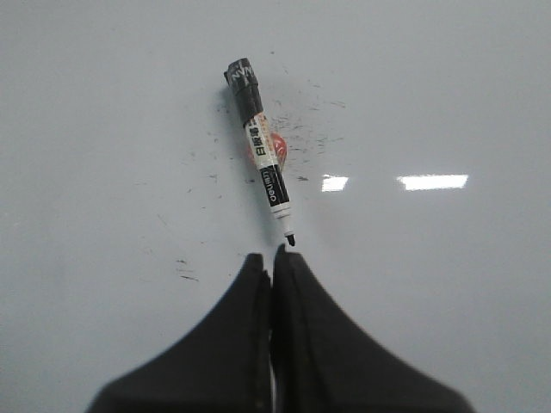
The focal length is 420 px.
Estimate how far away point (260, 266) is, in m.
0.12
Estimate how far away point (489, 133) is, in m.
0.32
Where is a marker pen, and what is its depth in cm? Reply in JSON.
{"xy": [239, 77], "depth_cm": 30.0}
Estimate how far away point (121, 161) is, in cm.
32.8
